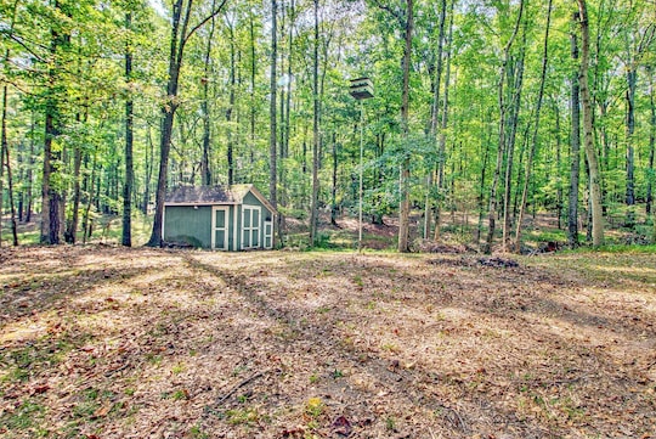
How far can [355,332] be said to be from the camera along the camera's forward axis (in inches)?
148

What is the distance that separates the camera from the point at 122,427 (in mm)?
2470

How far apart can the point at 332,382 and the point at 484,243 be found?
16.1 m

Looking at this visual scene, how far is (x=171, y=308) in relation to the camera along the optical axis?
15.1ft

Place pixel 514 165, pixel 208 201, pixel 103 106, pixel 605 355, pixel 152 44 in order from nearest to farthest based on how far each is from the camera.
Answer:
pixel 605 355 → pixel 103 106 → pixel 152 44 → pixel 208 201 → pixel 514 165

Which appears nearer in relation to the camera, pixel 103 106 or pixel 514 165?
pixel 103 106

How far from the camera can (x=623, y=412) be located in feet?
7.61

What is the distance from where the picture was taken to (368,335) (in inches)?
145

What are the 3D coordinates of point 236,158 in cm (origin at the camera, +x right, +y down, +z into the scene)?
(-554, -372, 2099)

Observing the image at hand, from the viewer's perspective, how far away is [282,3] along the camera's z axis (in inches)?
621

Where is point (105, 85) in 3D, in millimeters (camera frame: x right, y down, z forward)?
(-4257, -2567, 6723)

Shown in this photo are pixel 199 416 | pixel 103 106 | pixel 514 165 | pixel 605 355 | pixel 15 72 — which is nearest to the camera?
pixel 199 416

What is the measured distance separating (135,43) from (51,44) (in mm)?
1837

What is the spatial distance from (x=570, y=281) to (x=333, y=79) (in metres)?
14.6

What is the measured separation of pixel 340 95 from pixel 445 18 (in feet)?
19.0

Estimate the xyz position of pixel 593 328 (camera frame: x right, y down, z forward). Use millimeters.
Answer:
(2997, 1232, 3657)

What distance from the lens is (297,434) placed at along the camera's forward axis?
230 cm

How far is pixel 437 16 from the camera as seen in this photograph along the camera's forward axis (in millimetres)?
15012

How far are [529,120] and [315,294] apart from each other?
51.8 feet

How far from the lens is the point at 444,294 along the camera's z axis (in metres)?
5.04

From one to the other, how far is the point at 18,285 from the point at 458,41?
1548 cm

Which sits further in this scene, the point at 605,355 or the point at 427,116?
the point at 427,116
